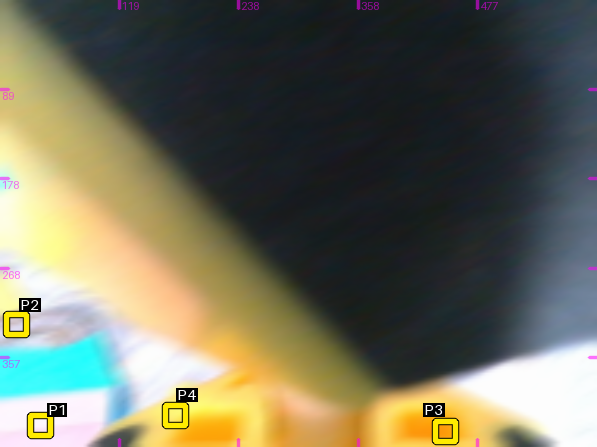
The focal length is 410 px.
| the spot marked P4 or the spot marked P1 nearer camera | the spot marked P4 |
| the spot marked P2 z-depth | 21.2 cm |
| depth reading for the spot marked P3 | 6.6 cm |
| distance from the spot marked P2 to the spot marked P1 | 5.1 cm |
